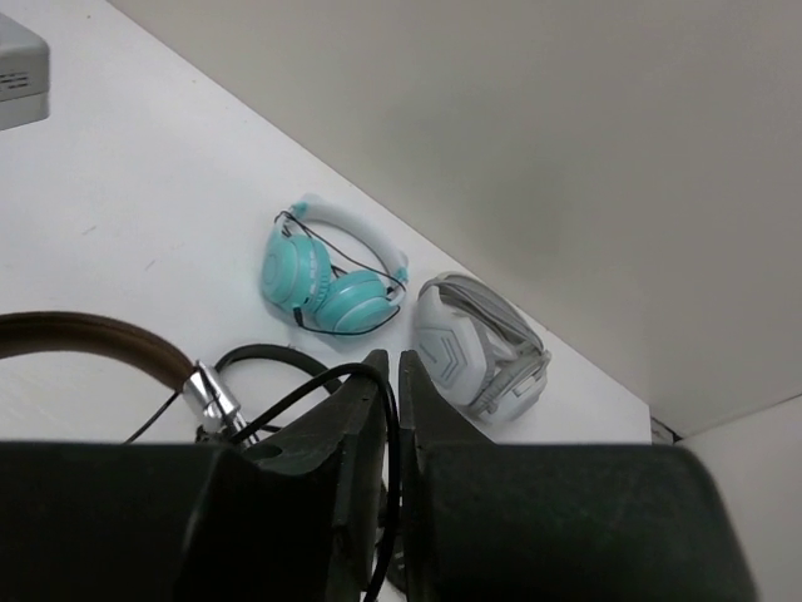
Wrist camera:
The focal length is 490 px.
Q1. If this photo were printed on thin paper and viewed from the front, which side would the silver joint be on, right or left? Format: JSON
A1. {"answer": "left"}

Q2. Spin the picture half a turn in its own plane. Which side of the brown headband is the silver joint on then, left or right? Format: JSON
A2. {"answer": "left"}

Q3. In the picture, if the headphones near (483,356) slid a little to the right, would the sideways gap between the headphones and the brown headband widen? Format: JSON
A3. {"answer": "yes"}

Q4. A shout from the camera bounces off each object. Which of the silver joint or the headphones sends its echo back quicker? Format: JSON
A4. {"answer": "the silver joint"}

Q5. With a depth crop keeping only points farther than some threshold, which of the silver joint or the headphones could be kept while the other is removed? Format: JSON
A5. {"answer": "the headphones"}

